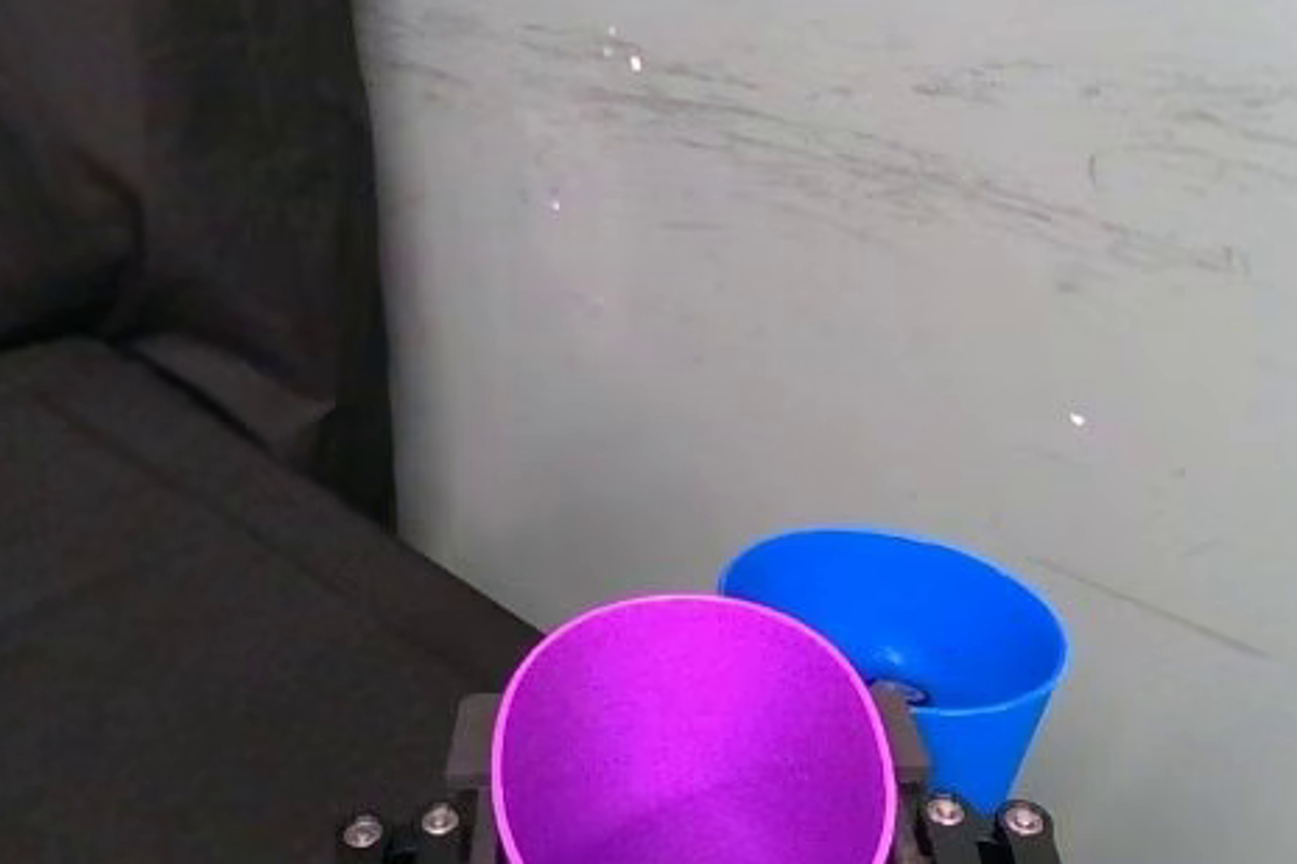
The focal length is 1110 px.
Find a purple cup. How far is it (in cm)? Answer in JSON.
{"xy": [694, 784], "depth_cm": 17.0}
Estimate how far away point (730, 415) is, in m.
0.740
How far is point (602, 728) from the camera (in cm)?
16.5
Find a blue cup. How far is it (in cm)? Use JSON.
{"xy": [918, 613], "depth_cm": 27.3}
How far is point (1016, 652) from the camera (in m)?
0.252
